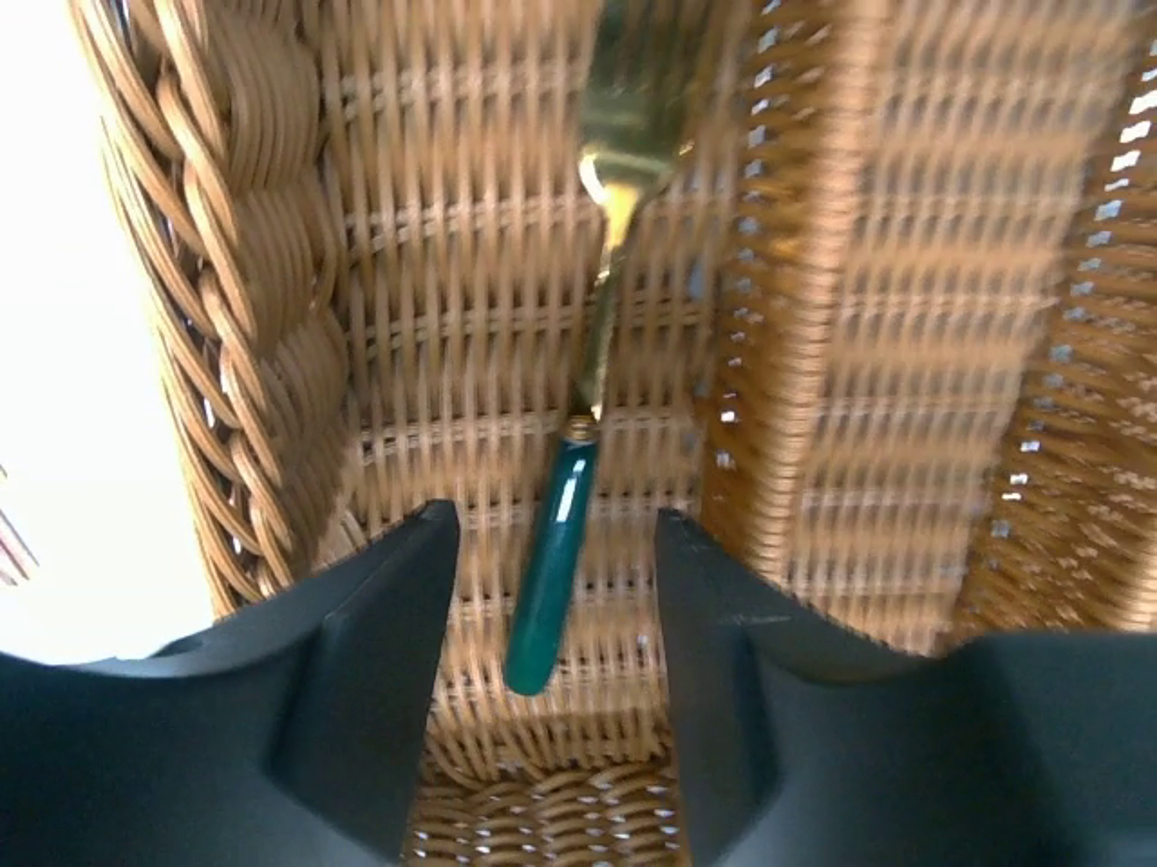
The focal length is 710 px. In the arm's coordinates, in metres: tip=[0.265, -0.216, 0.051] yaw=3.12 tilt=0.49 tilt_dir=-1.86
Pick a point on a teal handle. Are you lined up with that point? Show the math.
Teal handle: at (552, 578)
Going straight down, the gripper lands at: (538, 458)
Error right in the image ~ 0.002 m
Error up in the image ~ -0.029 m
Image right, in the arm's axes = (cos(yaw), sin(yaw)) = (cos(3.12), sin(3.12)) = (-1.000, 0.022)
Image up, in the arm's axes = (-sin(yaw), cos(yaw)) = (-0.022, -1.000)
Move = error right * image right + error up * image up = 0.002 * (-1.000, 0.022) + (-0.029) * (-0.022, -1.000) = (-0.001, 0.029) m
Goal = tip + move = (0.265, -0.216) + (-0.001, 0.029) = (0.264, -0.187) m
Length of the move = sqrt((-0.001)**2 + 0.029**2) = 0.029 m
Lined up (within 0.02 m)? 0.029 >= 0.02, so no
